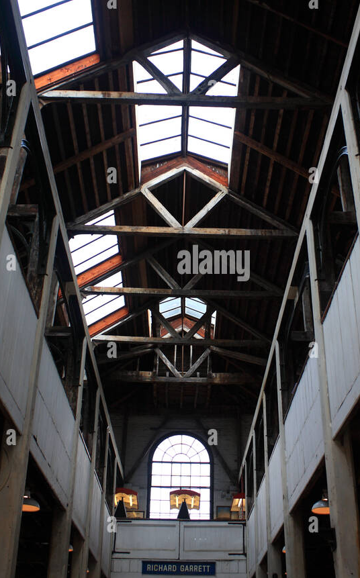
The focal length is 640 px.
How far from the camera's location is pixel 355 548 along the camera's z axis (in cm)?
812

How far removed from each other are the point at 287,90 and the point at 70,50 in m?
4.71

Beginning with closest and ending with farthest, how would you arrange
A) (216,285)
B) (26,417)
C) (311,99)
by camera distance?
(26,417), (311,99), (216,285)

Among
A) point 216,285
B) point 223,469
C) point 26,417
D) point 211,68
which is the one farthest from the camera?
point 223,469

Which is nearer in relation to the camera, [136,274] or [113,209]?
[113,209]

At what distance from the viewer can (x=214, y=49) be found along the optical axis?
1392 centimetres

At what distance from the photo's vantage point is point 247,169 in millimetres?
16833

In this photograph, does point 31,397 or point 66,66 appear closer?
point 31,397

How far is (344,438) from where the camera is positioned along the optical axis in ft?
29.2

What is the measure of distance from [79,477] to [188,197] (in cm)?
907

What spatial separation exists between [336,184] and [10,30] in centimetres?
699

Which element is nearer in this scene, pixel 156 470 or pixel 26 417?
pixel 26 417

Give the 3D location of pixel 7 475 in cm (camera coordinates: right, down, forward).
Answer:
(-240, 260, 908)

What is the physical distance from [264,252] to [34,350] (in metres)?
10.1

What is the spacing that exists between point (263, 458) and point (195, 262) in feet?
21.0

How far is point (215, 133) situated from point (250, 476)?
480 inches

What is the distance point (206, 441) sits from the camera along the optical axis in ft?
92.1

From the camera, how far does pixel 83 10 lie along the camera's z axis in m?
13.0

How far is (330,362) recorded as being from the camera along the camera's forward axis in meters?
9.61

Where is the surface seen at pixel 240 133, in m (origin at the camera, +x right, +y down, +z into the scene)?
(1.52, -3.89, 16.06)

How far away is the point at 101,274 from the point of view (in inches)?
808

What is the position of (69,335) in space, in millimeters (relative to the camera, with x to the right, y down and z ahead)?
(-1976, 844, 11668)

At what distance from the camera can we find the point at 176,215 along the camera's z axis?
20946 mm
